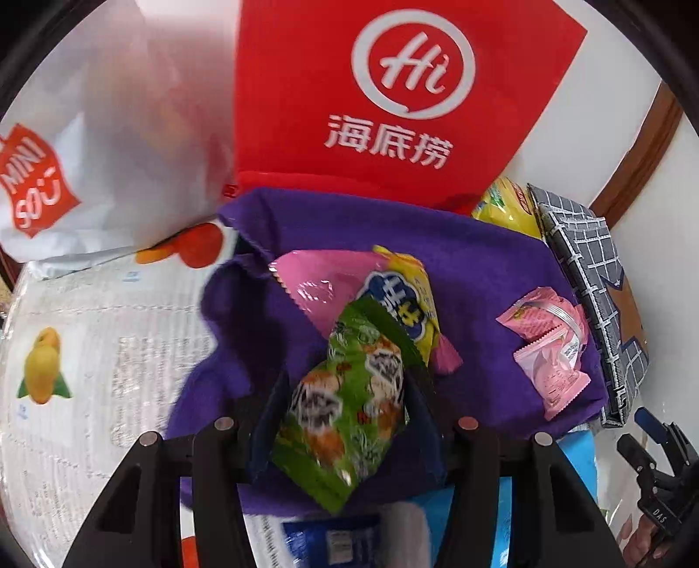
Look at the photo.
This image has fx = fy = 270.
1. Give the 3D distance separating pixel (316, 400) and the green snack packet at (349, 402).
about 1.2 centimetres
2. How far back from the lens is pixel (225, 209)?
about 16.7 centimetres
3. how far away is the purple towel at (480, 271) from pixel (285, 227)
about 18.5 centimetres
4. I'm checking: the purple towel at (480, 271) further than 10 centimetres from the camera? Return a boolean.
true
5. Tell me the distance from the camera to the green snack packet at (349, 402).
about 9.2 centimetres
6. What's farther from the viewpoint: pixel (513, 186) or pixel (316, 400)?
pixel (513, 186)
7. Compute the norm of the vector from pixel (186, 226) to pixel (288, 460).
about 19.8 centimetres
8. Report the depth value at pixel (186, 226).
about 19.2 centimetres
